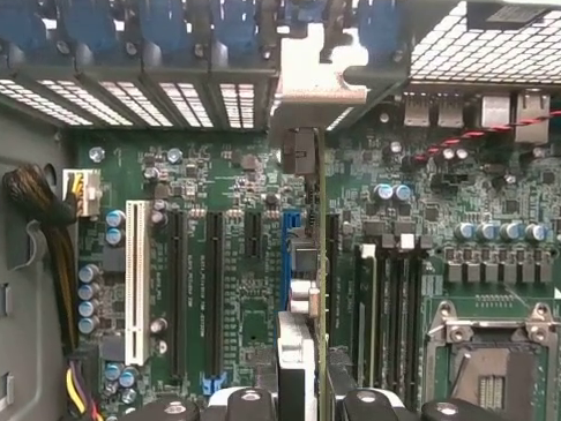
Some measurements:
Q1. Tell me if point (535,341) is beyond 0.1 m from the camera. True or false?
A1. True

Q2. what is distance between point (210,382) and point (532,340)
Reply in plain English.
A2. Approximately 0.180 m.

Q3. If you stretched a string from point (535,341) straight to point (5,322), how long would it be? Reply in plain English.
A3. Roughly 0.269 m.

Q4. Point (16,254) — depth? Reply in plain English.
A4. The depth is 0.193 m.

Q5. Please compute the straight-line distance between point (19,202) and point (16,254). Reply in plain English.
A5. The distance is about 0.031 m.

